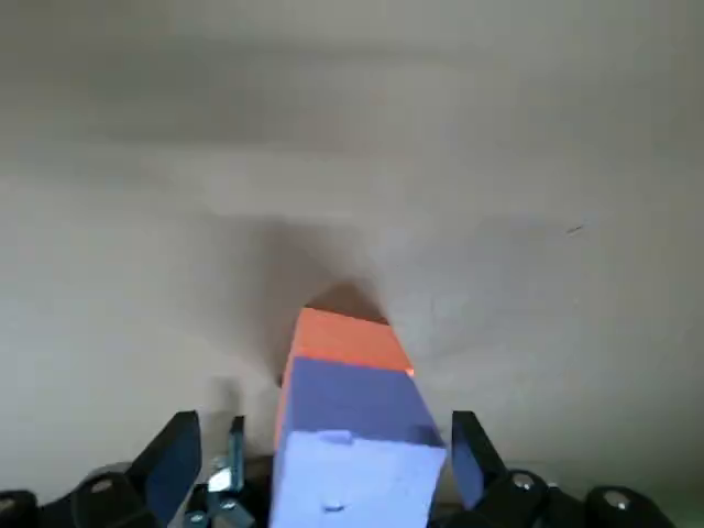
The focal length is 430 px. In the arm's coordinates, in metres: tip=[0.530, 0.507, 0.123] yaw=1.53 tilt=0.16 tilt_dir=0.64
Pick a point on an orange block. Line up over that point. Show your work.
Orange block: at (326, 336)
Going straight down, the gripper lands at: (329, 411)
Gap right in the picture ~ 0.001 m
Gap up in the picture ~ -0.002 m
Picture right, in the arm's axes = (cos(yaw), sin(yaw)) = (cos(1.53), sin(1.53)) = (0.041, 0.999)
Picture up, in the arm's axes = (-sin(yaw), cos(yaw)) = (-0.999, 0.041)
Move = gap right * picture right + gap up * picture up = 0.001 * (0.041, 0.999) + (-0.002) * (-0.999, 0.041) = (0.002, 0.001) m
Goal = tip + move = (0.530, 0.507) + (0.002, 0.001) = (0.532, 0.508) m
Length of the move = sqrt(0.002**2 + 0.001**2) = 0.002 m
Already lined up (within 0.02 m)? 0.002 < 0.02, so yes
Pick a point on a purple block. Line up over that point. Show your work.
Purple block: at (360, 455)
Going straight down, the gripper lands at: (329, 411)
Gap right in the picture ~ 0.009 m
Gap up in the picture ~ -0.011 m
Picture right, in the arm's axes = (cos(yaw), sin(yaw)) = (cos(1.53), sin(1.53)) = (0.041, 0.999)
Picture up, in the arm's axes = (-sin(yaw), cos(yaw)) = (-0.999, 0.041)
Move = gap right * picture right + gap up * picture up = 0.009 * (0.041, 0.999) + (-0.011) * (-0.999, 0.041) = (0.011, 0.009) m
Goal = tip + move = (0.530, 0.507) + (0.011, 0.009) = (0.541, 0.516) m
Length of the move = sqrt(0.011**2 + 0.009**2) = 0.014 m
Already lined up (within 0.02 m)? 0.014 < 0.02, so yes
